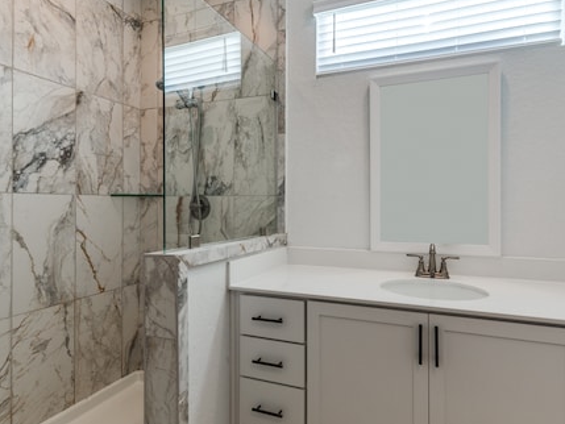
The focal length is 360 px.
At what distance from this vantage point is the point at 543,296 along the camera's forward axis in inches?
50.8

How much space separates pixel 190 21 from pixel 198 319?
1.24m

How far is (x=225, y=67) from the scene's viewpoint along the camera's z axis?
1.83m

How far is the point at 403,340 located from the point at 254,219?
1010 millimetres

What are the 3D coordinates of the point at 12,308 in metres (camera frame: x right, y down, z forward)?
(-1.25, 0.45, 1.82)

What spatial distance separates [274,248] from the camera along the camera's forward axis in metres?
1.97

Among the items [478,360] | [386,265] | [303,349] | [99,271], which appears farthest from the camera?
[99,271]

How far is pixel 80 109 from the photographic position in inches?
85.3

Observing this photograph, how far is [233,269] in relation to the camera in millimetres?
1581

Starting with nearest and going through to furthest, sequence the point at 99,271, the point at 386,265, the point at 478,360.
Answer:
1. the point at 478,360
2. the point at 386,265
3. the point at 99,271

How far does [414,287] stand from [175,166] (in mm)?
1202

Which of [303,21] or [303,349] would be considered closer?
[303,349]

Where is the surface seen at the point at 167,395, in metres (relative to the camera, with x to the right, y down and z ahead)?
(-0.40, 0.65, 1.32)

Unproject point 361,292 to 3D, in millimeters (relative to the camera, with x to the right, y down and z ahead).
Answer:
(316, 318, 1404)

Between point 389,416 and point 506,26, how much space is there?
5.75ft

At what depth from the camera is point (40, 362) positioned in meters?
1.93

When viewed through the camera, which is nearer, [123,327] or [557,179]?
[557,179]

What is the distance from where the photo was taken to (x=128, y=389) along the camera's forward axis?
2408 mm

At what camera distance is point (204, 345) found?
4.67 ft

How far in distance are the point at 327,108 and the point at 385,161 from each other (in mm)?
453

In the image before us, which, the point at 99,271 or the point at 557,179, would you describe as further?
the point at 99,271

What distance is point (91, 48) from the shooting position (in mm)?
2220

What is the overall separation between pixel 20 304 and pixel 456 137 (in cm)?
224
